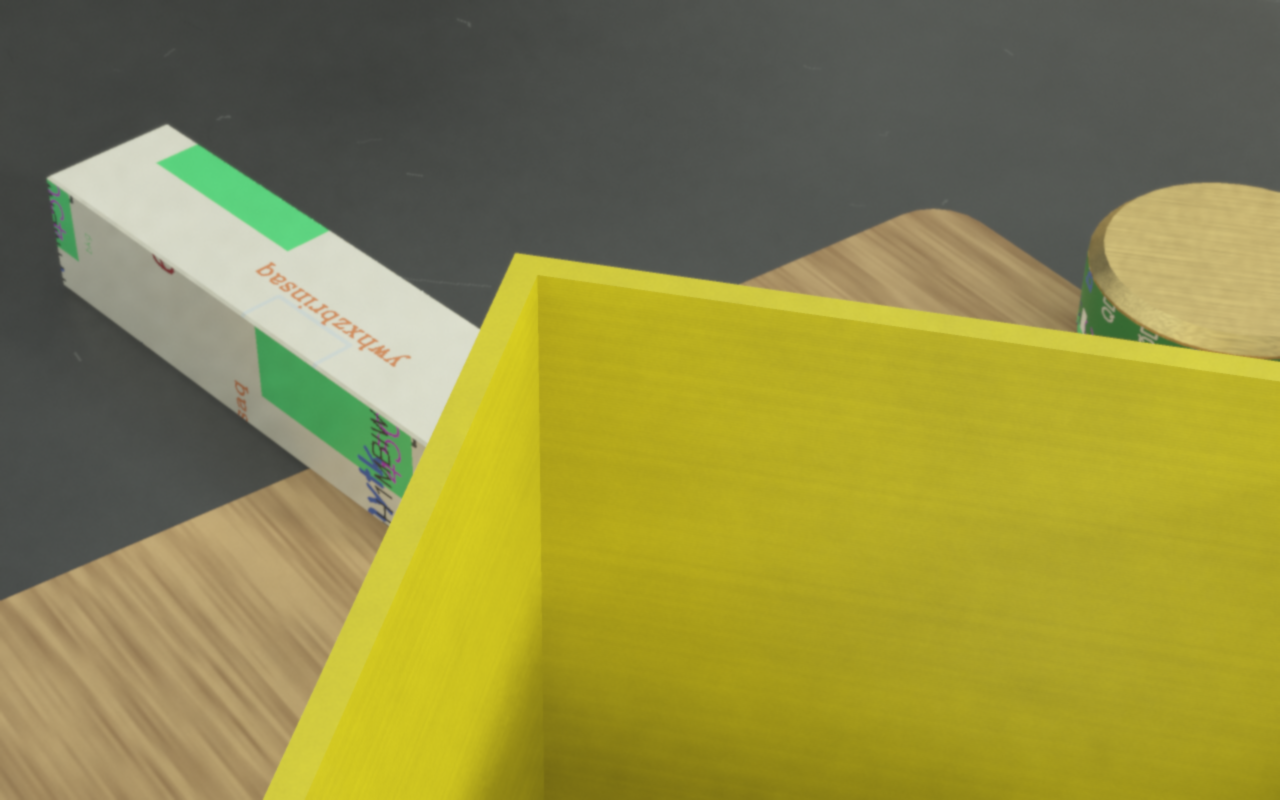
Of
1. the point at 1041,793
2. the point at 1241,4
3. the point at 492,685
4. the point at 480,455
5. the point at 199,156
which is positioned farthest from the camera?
the point at 1241,4

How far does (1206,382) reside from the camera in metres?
0.43

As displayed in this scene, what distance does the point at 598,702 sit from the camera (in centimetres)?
51.5

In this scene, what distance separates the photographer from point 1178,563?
0.46m

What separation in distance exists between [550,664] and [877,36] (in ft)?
1.34

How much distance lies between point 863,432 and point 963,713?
74mm

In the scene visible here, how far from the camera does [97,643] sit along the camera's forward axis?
2.007ft

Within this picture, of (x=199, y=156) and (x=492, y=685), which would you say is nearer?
(x=492, y=685)

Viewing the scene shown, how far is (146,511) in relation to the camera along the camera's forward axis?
652 mm

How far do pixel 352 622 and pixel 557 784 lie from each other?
16.9 centimetres

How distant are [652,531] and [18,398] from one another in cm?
27.7

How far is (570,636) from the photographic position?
0.51 metres

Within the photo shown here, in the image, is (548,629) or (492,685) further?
(548,629)

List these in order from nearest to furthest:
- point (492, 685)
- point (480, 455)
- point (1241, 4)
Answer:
point (480, 455), point (492, 685), point (1241, 4)

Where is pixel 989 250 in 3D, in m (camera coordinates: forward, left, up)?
(0.756, -0.110, 0.047)

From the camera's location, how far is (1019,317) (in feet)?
2.39

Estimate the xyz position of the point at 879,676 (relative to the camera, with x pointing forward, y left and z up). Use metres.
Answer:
(0.492, -0.049, -0.057)

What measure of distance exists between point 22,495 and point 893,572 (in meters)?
0.28

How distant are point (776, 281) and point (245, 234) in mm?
164

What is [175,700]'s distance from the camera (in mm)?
596

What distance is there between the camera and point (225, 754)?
1.911 ft

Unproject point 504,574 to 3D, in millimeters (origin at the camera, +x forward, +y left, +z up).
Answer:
(459, 26, -33)
